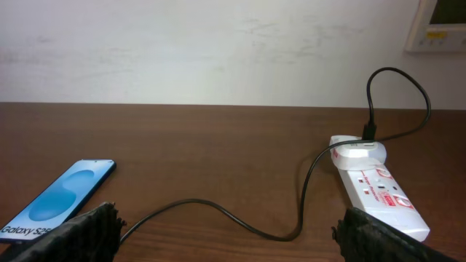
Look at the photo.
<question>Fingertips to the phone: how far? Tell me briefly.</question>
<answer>approx 340 mm</answer>
